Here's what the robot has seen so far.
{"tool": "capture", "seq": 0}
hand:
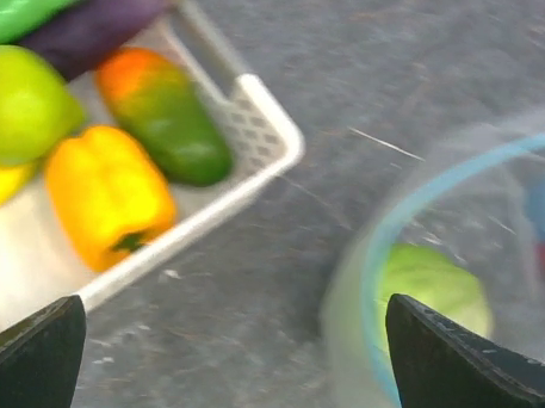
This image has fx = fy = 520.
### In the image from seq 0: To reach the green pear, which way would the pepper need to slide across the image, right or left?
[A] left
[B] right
[A]

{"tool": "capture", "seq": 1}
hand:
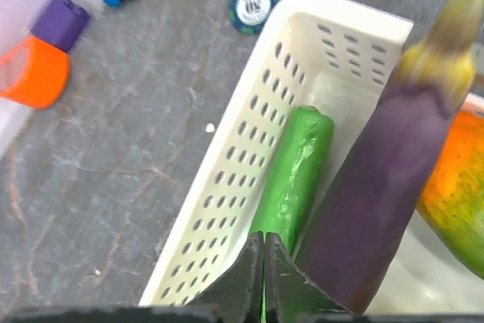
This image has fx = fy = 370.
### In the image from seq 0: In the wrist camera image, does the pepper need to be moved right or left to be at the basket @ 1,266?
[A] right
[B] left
[B]

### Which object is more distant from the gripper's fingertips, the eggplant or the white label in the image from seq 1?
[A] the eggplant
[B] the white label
[B]

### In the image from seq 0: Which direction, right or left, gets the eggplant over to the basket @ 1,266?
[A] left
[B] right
[A]

